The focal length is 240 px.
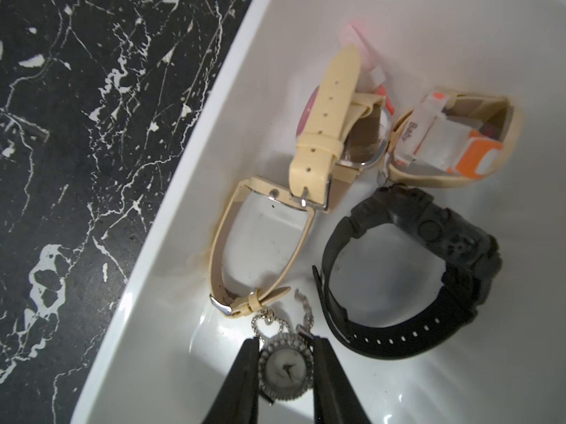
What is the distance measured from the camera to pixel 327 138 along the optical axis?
3.37 inches

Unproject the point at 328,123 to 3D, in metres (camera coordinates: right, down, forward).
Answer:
(0.017, -0.030, 0.088)

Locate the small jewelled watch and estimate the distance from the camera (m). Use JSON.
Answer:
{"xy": [284, 370], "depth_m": 0.084}

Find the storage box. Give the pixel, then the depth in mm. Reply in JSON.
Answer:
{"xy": [178, 234], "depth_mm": 93}

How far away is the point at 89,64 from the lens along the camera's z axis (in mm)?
152

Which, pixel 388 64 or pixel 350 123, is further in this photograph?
pixel 388 64

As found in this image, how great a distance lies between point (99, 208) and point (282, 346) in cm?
14.1

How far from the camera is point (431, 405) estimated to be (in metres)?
0.128

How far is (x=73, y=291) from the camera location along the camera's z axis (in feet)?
0.502

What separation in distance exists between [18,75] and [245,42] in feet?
0.549

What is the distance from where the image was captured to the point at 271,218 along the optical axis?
5.60 inches

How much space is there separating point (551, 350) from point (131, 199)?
0.221 metres

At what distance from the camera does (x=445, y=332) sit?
12.1 centimetres

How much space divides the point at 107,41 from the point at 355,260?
20.0 cm

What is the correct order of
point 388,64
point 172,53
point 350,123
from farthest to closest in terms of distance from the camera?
1. point 172,53
2. point 388,64
3. point 350,123

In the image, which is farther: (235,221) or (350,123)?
(235,221)

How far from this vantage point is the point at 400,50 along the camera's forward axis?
4.77 inches

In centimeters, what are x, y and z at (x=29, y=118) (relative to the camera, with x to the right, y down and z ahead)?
(-15.8, -5.4, 15.2)

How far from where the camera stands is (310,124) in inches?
3.53
